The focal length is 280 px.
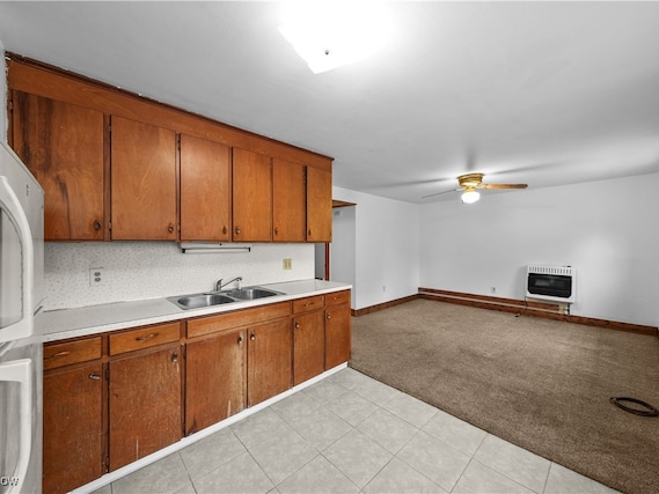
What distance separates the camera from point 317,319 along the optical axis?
2.77 m

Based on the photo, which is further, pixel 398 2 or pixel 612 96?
pixel 612 96

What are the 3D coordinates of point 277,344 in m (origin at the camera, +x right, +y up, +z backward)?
(-0.46, -0.85, -2.40)

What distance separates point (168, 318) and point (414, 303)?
214 inches

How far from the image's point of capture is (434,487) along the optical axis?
1608 millimetres

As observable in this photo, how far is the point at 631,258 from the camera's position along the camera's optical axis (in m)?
4.38

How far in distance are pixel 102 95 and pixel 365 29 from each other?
5.72ft

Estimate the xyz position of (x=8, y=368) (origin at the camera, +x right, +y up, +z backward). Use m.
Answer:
(-0.90, -0.34, -0.75)

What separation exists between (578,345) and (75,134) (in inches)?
229

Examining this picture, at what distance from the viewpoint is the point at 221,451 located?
1856mm

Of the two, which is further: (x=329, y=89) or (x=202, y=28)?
(x=329, y=89)

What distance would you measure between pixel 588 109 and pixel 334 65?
6.77ft

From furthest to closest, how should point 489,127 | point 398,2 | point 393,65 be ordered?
1. point 489,127
2. point 393,65
3. point 398,2

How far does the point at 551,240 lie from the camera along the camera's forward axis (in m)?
5.11

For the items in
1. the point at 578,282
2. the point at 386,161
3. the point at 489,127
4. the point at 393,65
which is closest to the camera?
the point at 393,65

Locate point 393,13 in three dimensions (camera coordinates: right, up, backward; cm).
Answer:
(29, 105, -125)

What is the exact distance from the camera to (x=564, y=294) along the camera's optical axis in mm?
4789

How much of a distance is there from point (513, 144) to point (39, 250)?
375 centimetres

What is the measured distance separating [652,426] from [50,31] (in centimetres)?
465

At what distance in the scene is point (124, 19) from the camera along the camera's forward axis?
1.27 m

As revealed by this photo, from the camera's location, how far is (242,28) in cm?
133

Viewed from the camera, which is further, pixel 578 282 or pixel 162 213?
pixel 578 282

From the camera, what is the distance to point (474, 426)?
7.05 feet
